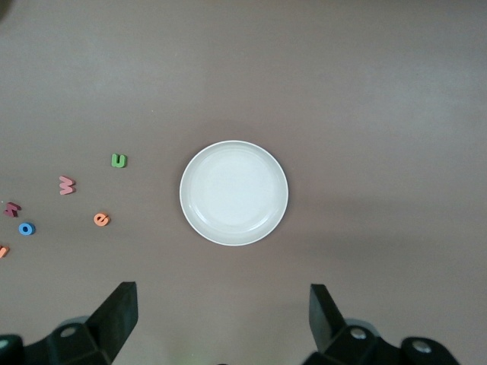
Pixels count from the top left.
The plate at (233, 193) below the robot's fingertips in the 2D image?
no
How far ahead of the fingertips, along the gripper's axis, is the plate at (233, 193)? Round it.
40 cm
